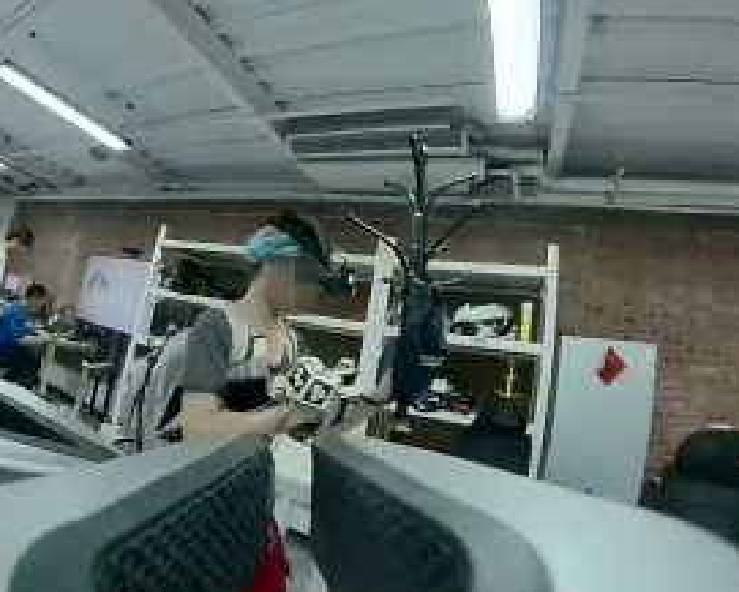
From where this photo was taken, how far away is point (230, 110) in meters?
Answer:
2.89 m.
In the actual world, point (230, 110) is how far from point (426, 64) in meters?
Answer:
1.61 m.
depth of point (617, 58)
Give it in meters.
Answer:
1.90 m.
Point (426, 426) is further than point (426, 64) by how much in meters?
Answer:
0.75 m.
From the camera's point of view, is point (631, 255) or point (666, 85) farther away?
Answer:
Point (631, 255).
